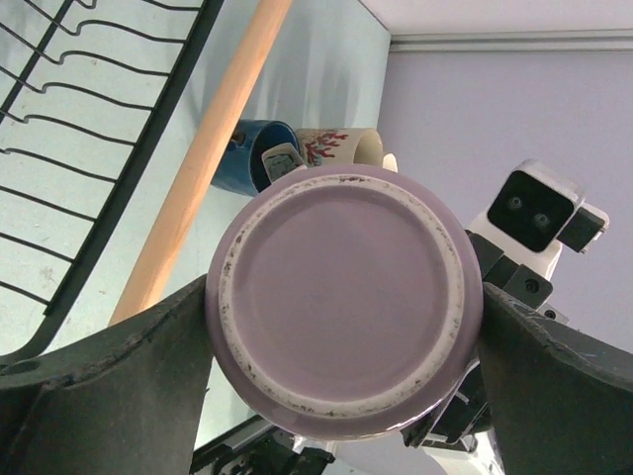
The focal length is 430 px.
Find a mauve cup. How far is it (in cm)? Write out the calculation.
Position in the image: (342, 302)
Opposite edges: (206, 315), (482, 290)
Span in pixels = sqrt((482 - 206)^2 + (315 - 290)^2) = 277 px
Physical span ≈ 8.0 cm
Distance = focal length * physical span / span in pixels = 430 * 8.0 / 277 = 12.4 cm
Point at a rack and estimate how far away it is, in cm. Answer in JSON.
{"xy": [40, 83], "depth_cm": 33.5}
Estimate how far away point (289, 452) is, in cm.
69.6
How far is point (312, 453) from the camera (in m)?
0.669
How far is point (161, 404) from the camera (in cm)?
9.4
